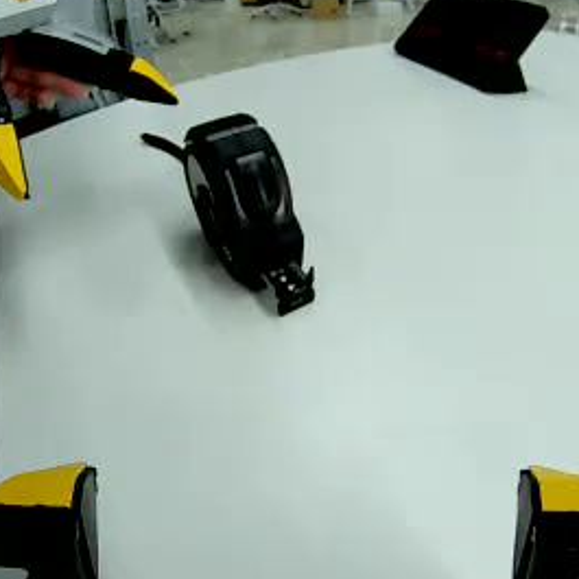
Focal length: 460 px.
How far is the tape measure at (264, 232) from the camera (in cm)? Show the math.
Real size: about 11.7 cm
Edges: (199, 126), (309, 304)
Size in the image = sqrt((309 - 199)^2 + (304 - 126)^2) = 209 px
Distance from the camera = focal length * real size / size in the image = 460 * 11.7 / 209 = 25.8 cm
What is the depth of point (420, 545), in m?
0.148
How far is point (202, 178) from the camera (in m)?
0.257
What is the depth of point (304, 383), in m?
0.214
